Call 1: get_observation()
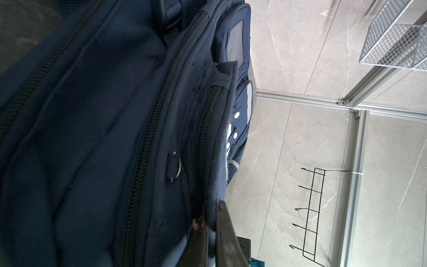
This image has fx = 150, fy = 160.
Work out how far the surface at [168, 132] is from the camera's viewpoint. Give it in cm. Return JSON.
{"value_cm": 8.4}
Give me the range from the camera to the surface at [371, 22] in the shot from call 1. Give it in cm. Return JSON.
{"value_cm": 33.7}
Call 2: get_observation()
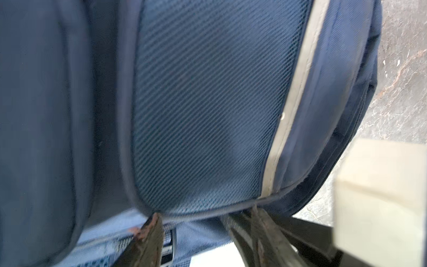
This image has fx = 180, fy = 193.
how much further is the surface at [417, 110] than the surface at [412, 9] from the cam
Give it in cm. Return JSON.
{"value_cm": 8.1}
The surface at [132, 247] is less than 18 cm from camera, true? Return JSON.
{"value": true}
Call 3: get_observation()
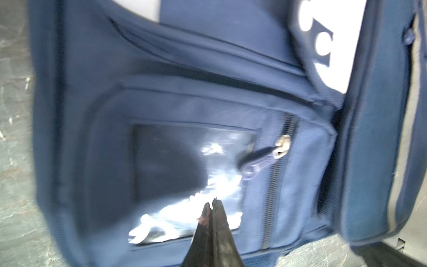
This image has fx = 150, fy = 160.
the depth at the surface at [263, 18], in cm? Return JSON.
{"value_cm": 8.7}
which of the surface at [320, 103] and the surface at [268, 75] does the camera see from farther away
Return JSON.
{"value": "surface at [320, 103]"}
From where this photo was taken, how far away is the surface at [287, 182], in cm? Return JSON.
{"value_cm": 13.1}
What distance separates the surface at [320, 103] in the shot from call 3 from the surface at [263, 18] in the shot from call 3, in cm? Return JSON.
{"value_cm": 7.8}
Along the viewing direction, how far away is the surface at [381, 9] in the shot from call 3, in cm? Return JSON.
{"value_cm": 12.5}
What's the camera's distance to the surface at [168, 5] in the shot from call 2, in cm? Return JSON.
{"value_cm": 6.4}
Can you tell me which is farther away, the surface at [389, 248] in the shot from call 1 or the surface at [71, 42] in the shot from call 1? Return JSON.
{"value": "surface at [389, 248] in the shot from call 1"}
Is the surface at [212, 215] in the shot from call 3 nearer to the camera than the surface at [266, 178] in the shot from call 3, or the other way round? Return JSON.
{"value": "surface at [212, 215] in the shot from call 3"}
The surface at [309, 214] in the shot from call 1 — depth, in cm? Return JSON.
{"value_cm": 65.6}
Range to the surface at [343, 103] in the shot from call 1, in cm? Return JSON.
{"value_cm": 68.2}
